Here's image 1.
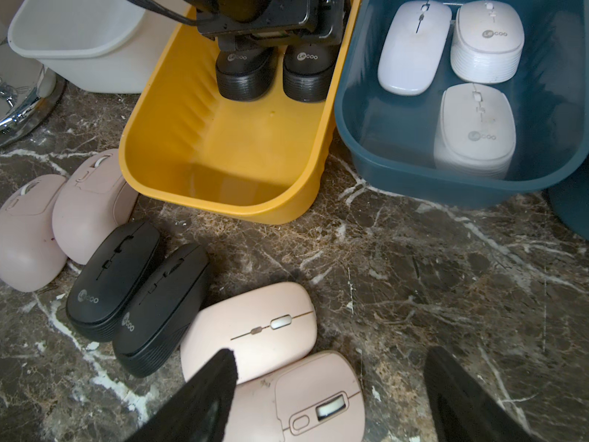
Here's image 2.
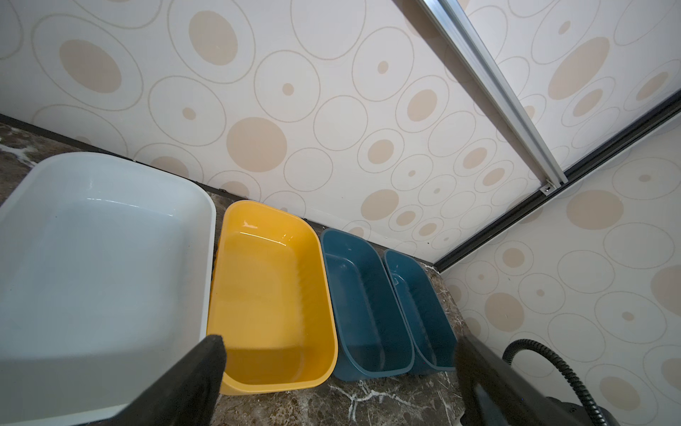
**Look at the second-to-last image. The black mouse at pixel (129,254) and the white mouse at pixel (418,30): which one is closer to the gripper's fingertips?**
the black mouse

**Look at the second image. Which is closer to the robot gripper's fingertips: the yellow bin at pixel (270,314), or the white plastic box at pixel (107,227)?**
the yellow bin

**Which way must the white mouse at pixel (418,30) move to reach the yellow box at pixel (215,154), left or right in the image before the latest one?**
left

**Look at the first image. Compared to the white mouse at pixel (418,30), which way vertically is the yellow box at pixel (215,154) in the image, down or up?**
down

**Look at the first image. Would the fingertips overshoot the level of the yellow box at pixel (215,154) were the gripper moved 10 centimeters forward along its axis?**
no

